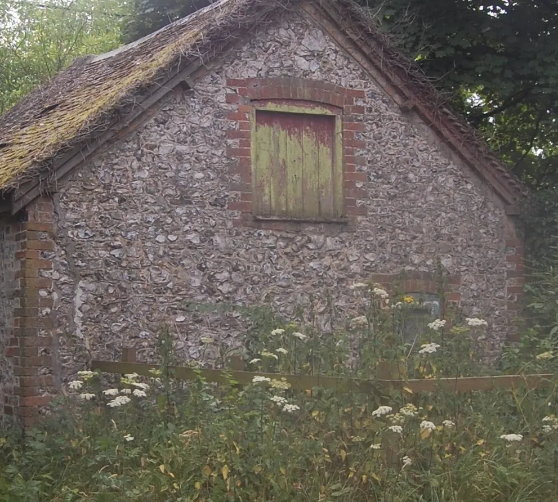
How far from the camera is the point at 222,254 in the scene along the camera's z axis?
11.5 m

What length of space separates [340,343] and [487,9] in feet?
27.1

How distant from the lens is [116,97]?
35.4 ft

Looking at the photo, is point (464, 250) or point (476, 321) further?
point (464, 250)

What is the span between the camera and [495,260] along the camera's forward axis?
13.3m

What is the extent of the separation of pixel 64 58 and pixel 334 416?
67.4 feet

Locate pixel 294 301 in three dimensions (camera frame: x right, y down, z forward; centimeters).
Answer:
(17, 56, 1184)

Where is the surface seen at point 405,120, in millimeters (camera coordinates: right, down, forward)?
(1536, -1601, 12809)

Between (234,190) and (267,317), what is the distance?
2.81 m

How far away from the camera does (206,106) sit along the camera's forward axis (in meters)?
11.6

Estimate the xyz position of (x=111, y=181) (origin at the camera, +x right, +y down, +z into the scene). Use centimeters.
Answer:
(-176, -73, 1091)

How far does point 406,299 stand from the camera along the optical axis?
897 centimetres

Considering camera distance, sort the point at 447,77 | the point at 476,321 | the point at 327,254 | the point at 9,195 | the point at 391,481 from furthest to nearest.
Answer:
the point at 447,77 > the point at 327,254 > the point at 9,195 > the point at 476,321 > the point at 391,481

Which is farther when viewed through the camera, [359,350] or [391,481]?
[359,350]

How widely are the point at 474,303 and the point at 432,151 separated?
1969mm

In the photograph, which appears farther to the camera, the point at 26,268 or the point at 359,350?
the point at 26,268

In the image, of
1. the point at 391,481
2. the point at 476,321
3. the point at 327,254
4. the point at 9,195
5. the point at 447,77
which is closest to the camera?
the point at 391,481

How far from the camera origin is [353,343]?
1194 cm

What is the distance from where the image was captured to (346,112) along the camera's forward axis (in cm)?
1247

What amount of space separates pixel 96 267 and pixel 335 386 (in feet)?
13.0

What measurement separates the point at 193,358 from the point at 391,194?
324 centimetres

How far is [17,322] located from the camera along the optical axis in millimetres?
10447

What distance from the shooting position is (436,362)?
27.0 feet
